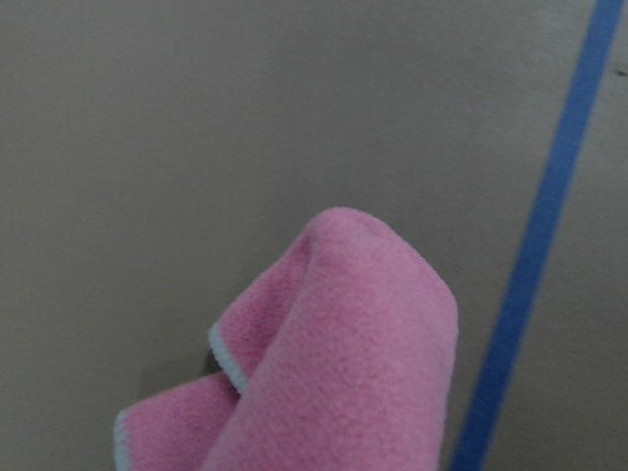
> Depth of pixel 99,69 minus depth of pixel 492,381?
4.9 cm
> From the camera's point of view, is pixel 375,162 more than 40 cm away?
no
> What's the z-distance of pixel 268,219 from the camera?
22.6 cm
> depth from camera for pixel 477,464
19.8 cm
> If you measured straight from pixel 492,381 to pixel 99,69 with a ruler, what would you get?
20.4 cm
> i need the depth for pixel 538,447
19.6 cm
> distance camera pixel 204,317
22.3 cm
